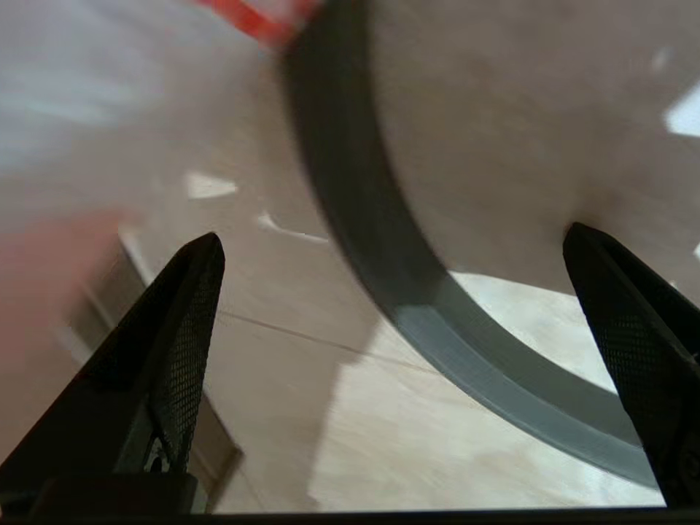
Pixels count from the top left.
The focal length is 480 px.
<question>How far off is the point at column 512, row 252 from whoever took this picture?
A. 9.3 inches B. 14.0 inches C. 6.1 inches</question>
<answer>C.</answer>
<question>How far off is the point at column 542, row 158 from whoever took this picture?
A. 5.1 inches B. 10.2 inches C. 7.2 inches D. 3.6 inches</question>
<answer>A.</answer>
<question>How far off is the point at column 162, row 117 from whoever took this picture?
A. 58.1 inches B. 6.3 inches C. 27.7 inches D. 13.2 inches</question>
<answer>B.</answer>
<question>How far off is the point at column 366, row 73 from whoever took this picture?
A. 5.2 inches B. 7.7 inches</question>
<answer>A.</answer>
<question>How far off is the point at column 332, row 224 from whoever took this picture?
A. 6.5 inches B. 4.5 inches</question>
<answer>A.</answer>
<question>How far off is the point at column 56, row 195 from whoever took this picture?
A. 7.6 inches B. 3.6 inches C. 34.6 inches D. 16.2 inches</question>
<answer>A.</answer>
